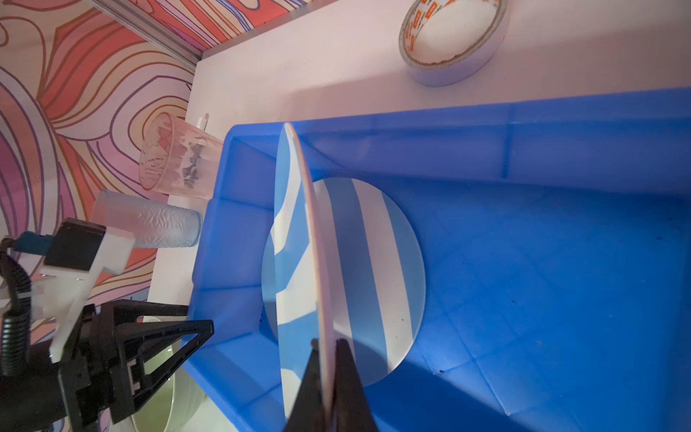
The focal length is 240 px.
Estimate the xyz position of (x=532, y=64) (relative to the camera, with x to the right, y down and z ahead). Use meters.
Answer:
(0.152, -0.116, 0.206)

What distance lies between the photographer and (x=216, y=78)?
1.597ft

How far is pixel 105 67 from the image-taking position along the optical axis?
0.46 meters

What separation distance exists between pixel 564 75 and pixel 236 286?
352mm

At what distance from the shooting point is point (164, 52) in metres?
0.54

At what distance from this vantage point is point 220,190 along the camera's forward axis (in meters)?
0.25

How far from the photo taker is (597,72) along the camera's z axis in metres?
0.18

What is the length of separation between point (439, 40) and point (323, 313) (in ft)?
0.92

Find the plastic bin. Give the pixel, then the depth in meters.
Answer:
[560, 299], 0.175 meters

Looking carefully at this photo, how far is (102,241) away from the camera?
6.91 inches

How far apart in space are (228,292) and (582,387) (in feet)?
0.99

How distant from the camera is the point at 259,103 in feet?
1.30

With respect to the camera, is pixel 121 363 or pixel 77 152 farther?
pixel 77 152

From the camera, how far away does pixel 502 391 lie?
18.4cm

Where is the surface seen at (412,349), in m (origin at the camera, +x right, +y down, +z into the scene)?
(0.058, 0.111, 0.217)

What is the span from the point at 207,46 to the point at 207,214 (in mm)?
509

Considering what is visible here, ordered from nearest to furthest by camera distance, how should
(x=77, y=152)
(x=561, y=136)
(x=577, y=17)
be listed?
(x=561, y=136), (x=577, y=17), (x=77, y=152)

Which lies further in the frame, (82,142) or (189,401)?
(82,142)
